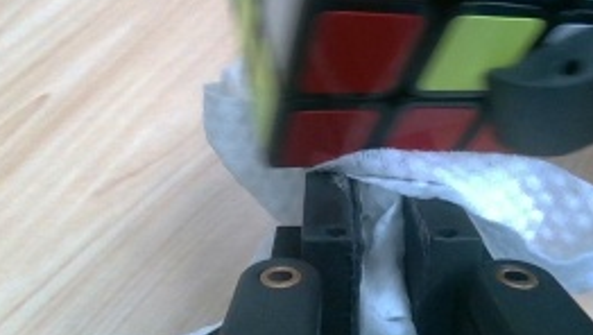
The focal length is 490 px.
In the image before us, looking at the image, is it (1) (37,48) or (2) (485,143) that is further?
(1) (37,48)

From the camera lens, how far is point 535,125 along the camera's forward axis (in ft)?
0.258

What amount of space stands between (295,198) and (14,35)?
0.212 metres

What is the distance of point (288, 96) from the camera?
7.7 cm

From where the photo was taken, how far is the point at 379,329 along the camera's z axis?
0.261 feet

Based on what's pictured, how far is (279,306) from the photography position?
6.5 centimetres

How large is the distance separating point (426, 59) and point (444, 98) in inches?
0.45

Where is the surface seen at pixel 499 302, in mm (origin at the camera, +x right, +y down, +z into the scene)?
(27, 18, 63)

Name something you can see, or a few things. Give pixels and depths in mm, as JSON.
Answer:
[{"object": "scrambled puzzle cube", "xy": [410, 23], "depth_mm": 66}, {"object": "crumpled white tissue", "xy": [510, 202], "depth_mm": 93}]

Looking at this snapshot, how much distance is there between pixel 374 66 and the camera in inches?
2.87

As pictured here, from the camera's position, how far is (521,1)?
66 mm

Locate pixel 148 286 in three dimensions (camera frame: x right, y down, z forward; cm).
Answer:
(-5.5, 4.4, 18.4)

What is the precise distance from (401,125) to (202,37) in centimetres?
18.4

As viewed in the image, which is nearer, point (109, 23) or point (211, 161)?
point (211, 161)

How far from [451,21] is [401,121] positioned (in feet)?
0.075

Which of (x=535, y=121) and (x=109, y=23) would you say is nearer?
(x=535, y=121)

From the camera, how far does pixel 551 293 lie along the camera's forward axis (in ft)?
0.211

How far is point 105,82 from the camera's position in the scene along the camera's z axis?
9.30 inches
